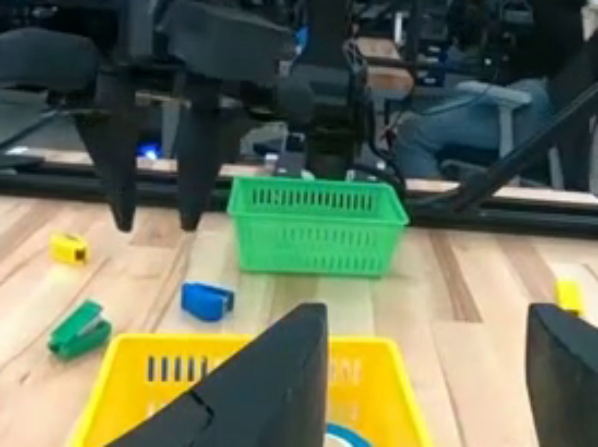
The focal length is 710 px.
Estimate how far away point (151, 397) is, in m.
0.381
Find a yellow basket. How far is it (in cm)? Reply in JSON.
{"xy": [156, 365], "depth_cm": 37.8}
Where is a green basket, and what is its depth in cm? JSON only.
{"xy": [315, 225], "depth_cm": 59.6}
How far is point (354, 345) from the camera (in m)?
0.398
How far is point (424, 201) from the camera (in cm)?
77.1
